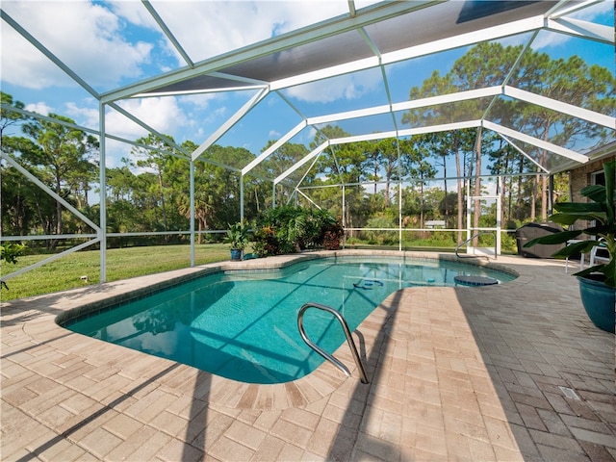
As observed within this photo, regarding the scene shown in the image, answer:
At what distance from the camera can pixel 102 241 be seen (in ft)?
17.0

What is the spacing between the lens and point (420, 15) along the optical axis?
363 centimetres

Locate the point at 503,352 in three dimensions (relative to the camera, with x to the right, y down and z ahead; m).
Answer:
(1.82, 1.13, 2.40)

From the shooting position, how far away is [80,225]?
11.7 m

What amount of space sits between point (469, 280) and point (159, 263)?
9054mm

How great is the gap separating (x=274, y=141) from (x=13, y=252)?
7.30m

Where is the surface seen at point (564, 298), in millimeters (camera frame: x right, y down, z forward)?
(4005, 1059, 4031)

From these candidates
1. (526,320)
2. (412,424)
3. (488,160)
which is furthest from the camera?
(488,160)

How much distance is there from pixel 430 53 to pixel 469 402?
16.8 ft

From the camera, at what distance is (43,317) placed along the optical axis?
11.1ft

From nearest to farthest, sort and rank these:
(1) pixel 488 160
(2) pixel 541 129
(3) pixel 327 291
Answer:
(3) pixel 327 291 → (2) pixel 541 129 → (1) pixel 488 160

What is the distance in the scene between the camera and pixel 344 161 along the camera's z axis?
12.7 metres

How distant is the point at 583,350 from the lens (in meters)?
2.43

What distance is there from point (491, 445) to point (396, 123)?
8.19 metres

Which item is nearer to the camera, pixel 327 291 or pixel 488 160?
pixel 327 291

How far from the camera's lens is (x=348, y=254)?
10.2m

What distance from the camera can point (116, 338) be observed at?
11.8 feet

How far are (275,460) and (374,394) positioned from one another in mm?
818

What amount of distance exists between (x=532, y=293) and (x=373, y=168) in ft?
31.5

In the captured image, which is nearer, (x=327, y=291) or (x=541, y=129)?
(x=327, y=291)

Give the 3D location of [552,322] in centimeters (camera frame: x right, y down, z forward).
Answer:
(294, 110, 310)

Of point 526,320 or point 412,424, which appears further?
point 526,320

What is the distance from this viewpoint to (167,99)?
565 centimetres
